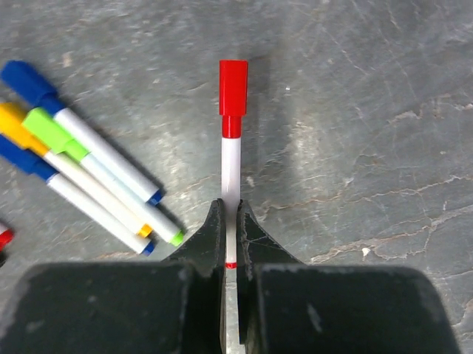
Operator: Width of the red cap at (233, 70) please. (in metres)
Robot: 0.011 m
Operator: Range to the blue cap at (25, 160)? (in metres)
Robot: 0.160 m
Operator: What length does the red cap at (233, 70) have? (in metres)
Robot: 0.033 m
